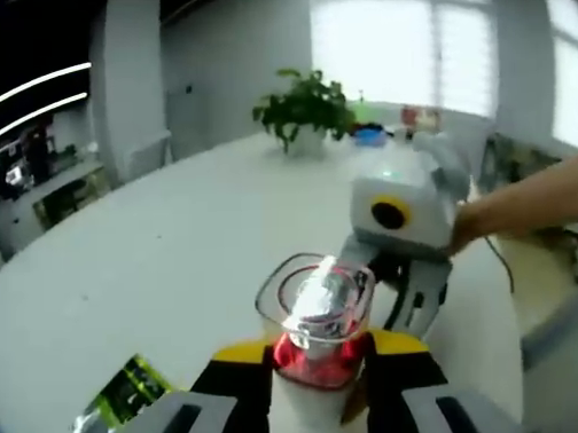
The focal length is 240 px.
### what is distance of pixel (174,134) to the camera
332cm

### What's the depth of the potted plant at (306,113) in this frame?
78cm

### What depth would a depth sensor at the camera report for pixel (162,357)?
22cm

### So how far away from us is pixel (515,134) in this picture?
142cm

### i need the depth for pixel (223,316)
28cm

